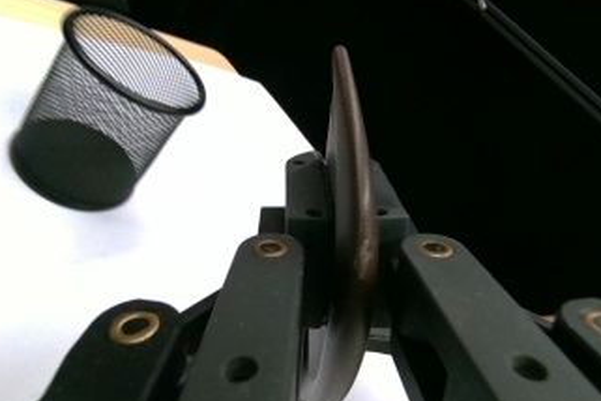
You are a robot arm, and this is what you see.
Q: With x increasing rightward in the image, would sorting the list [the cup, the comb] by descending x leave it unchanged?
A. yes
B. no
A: B
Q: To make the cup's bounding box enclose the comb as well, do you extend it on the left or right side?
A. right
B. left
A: A
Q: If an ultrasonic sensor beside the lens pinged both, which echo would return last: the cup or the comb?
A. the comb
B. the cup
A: B
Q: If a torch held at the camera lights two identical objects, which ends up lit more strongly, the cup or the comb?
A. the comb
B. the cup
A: A
